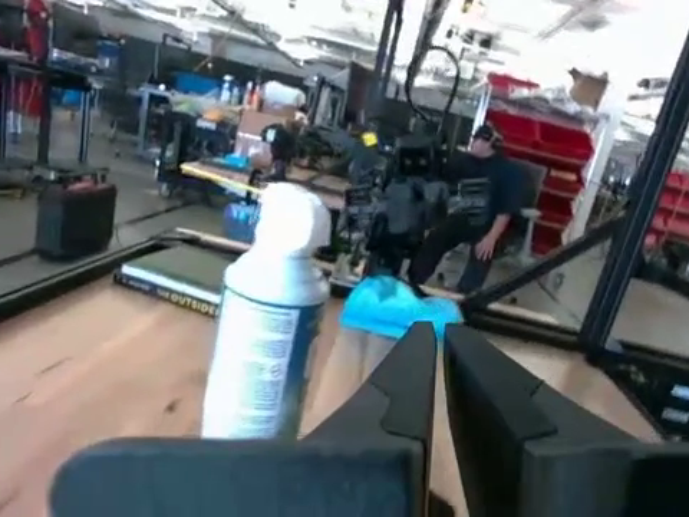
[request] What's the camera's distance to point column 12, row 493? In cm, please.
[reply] 31.6 centimeters.
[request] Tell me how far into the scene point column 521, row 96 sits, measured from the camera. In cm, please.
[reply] 397.5 centimeters.
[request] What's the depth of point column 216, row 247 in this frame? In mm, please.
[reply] 844 millimeters.
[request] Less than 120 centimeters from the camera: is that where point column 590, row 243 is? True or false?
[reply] True.
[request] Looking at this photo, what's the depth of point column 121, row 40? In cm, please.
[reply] 469.7 centimeters.
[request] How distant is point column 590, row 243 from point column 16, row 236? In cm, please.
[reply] 331.5 centimeters.
